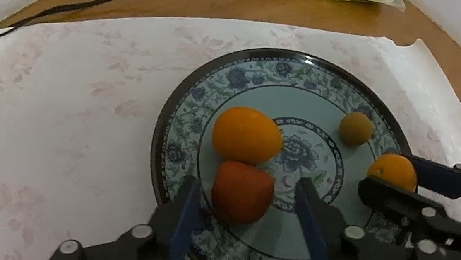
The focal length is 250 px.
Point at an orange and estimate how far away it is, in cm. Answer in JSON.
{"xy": [245, 133], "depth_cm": 12.9}
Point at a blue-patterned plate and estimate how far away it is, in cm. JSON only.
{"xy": [215, 87], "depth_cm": 17.2}
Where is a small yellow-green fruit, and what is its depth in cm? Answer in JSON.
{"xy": [354, 128], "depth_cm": 16.1}
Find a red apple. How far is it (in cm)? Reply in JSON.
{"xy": [241, 197], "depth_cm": 11.3}
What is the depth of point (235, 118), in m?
0.134
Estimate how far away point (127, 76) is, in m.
0.179
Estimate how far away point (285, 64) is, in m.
0.195
